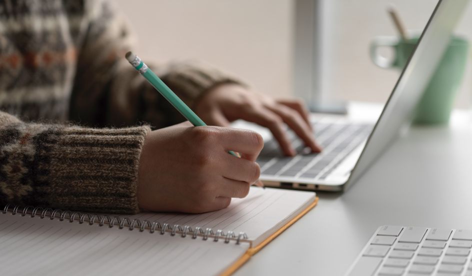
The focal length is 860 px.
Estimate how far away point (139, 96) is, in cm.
99.2
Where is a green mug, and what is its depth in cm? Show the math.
Location: (439, 80)
Endpoints: (378, 36), (454, 98)
Apparent size = sqrt((454 - 378)^2 + (98 - 36)^2) = 98 px
True size: about 11.0 cm
Distance from the camera = focal length * true size / apparent size = 860 * 11.0 / 98 = 96.5 cm
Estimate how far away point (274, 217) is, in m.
0.619
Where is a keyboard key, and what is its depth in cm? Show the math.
Location: (412, 234)
Endpoints: (398, 239), (425, 231)
Apparent size = sqrt((425 - 398)^2 + (239 - 231)^2) = 28 px
True size: about 1.9 cm
Distance from the camera = focal length * true size / apparent size = 860 * 1.9 / 28 = 58.4 cm
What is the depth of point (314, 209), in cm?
66.5
